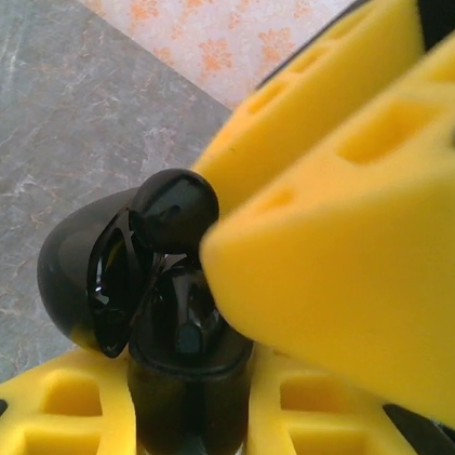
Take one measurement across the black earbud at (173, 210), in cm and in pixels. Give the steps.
Real size ≈ 1.6 cm
Edge pixels: (150, 247), (196, 174)
Size in the image = √((196 − 150)² + (247 − 174)²) = 86 px
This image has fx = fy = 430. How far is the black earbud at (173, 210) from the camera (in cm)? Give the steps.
Depth = focal length × real size ÷ size in the image = 430 × 1.6 ÷ 86 = 8.0 cm
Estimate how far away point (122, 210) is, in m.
0.080
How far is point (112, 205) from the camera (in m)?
0.081
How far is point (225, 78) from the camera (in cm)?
65.1
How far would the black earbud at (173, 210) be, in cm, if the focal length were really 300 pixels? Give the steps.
Depth = focal length × real size ÷ size in the image = 300 × 1.6 ÷ 86 = 5.6 cm
